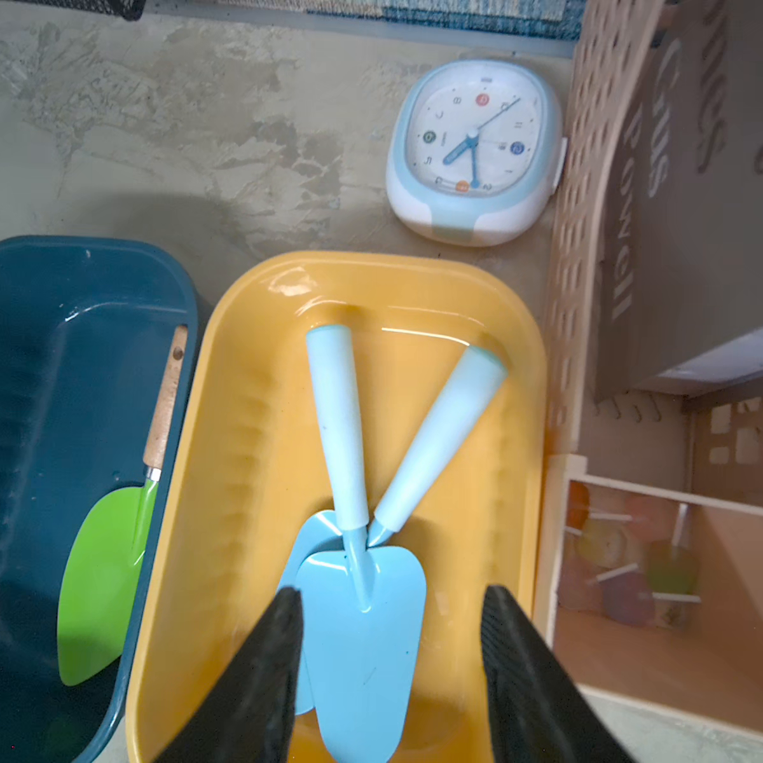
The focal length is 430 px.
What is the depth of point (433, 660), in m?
0.231
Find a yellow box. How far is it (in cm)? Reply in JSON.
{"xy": [251, 483], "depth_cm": 25.6}
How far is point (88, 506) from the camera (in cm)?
27.8
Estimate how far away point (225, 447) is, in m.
0.232
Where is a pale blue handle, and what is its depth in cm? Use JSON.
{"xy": [480, 372], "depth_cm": 22.0}
